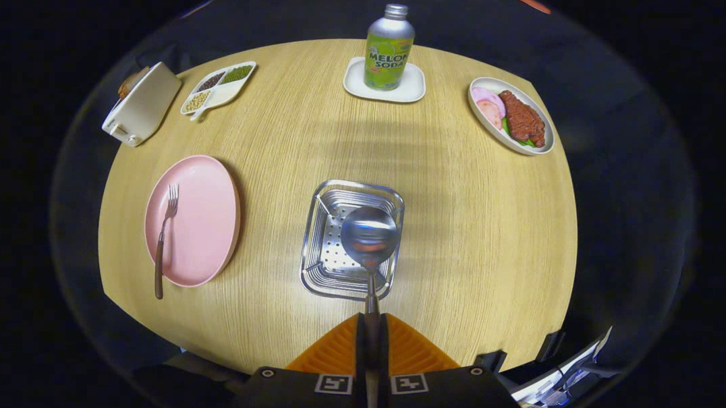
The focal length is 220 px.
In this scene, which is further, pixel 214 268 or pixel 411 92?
pixel 411 92

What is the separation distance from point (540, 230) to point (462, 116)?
25.6cm

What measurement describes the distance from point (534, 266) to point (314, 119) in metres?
0.440

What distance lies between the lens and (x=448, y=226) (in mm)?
278

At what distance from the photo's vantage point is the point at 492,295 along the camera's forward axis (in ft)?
0.833

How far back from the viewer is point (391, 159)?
0.973 ft

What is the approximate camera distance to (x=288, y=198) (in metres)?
0.281

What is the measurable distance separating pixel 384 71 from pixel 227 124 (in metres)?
0.272

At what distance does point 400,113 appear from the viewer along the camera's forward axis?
12.36 inches

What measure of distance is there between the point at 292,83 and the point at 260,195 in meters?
0.240

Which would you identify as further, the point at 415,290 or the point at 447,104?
the point at 447,104

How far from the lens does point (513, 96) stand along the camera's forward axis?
0.307 meters

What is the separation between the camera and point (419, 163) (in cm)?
29.7

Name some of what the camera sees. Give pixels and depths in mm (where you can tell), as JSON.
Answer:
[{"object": "table", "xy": [462, 245], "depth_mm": 273}, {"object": "metal spoon", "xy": [369, 237]}, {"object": "white toaster", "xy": [142, 104]}, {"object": "round pink plate", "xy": [202, 211], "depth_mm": 264}, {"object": "green soda bottle", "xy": [388, 47]}, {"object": "brown handle", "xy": [158, 270]}]

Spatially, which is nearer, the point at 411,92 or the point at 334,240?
the point at 334,240

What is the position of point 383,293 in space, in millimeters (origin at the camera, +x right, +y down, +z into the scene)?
(25, 127, 252)

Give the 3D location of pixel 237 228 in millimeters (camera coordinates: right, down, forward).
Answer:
(-162, 31, 251)

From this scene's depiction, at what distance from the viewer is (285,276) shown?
25.7cm
